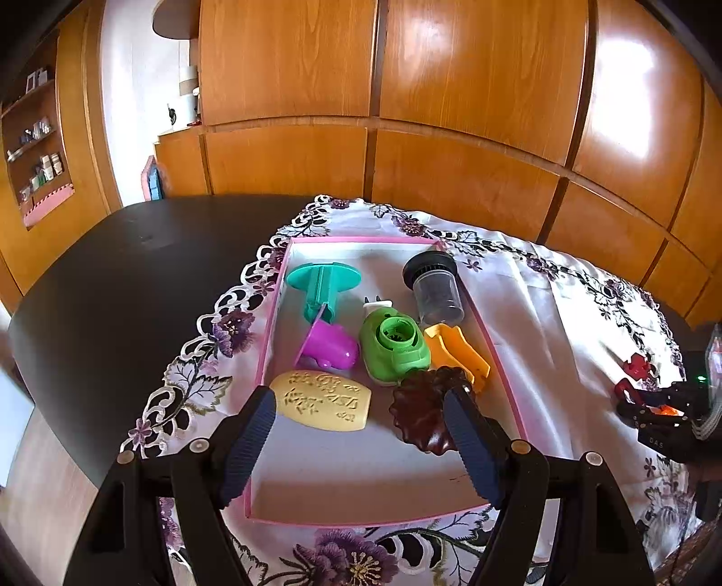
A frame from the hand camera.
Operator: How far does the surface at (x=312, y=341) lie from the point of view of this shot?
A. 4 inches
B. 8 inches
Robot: B. 8 inches
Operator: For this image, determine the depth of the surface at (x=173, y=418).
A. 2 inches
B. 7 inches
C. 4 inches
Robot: B. 7 inches
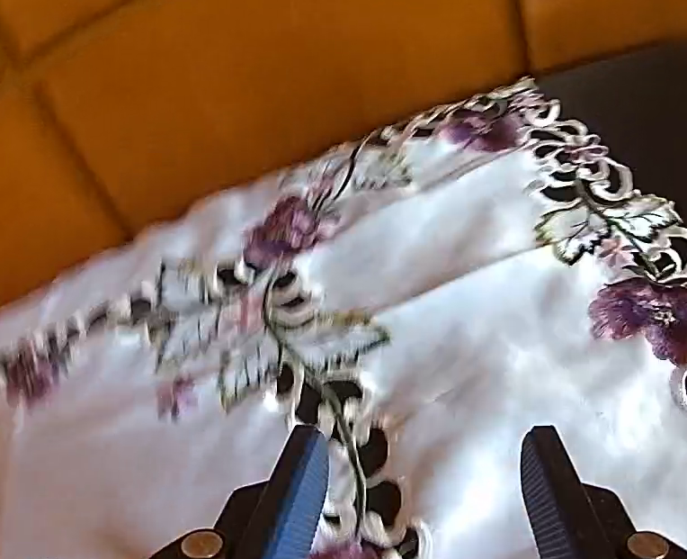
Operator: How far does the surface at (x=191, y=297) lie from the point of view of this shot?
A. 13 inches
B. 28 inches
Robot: A. 13 inches
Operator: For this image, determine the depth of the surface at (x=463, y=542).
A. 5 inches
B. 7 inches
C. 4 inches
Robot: B. 7 inches
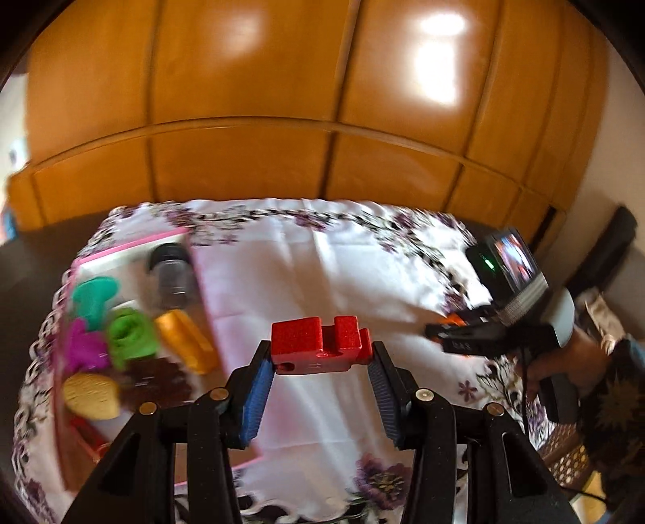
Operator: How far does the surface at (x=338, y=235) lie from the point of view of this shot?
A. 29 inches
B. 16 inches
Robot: B. 16 inches
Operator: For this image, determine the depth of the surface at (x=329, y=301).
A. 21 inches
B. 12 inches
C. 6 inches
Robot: B. 12 inches
